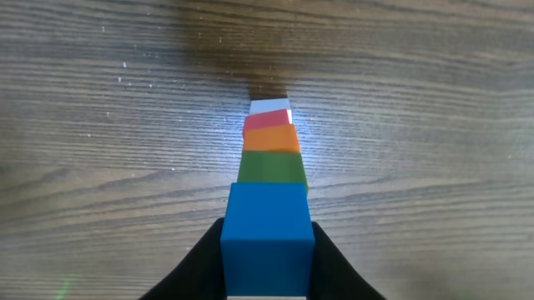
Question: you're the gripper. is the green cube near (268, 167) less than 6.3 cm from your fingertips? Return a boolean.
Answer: true

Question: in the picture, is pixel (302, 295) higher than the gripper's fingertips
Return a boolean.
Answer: false

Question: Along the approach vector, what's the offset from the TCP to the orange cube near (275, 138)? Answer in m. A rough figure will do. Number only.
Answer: 0.04

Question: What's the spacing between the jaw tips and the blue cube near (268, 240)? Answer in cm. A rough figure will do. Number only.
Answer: 2

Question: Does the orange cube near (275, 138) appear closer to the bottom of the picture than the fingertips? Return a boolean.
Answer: false

